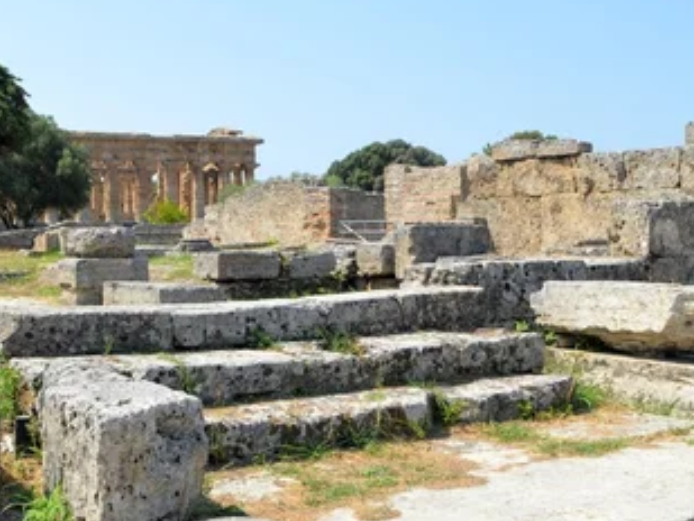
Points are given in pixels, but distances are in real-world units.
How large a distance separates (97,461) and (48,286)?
45.4 feet

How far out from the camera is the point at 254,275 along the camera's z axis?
10.8 m

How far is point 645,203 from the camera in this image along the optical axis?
973 centimetres

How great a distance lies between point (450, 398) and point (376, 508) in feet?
6.25

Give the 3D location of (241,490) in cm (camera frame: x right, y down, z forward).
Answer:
(-51, 111, 481)

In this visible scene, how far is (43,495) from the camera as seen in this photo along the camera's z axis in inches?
172

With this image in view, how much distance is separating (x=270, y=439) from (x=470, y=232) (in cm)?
614

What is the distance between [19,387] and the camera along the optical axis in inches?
217

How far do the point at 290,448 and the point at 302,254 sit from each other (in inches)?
227

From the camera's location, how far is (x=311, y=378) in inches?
247

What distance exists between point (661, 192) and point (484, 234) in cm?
266

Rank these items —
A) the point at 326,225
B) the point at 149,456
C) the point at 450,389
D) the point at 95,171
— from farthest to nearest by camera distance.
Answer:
the point at 95,171, the point at 326,225, the point at 450,389, the point at 149,456

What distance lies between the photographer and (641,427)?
650cm

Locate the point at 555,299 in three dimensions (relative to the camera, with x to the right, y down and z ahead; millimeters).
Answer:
(1685, 314, 8111)

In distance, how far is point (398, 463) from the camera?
5.41 m

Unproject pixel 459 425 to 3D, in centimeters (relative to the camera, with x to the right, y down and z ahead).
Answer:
(70, 103, 630)

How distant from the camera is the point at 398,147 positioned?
7241 centimetres

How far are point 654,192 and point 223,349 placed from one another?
776cm

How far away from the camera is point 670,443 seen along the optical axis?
6.04 meters

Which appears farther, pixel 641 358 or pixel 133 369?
pixel 641 358

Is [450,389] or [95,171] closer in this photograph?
[450,389]

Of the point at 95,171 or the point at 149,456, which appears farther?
the point at 95,171

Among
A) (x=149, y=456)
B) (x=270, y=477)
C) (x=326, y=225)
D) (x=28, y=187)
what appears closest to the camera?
(x=149, y=456)
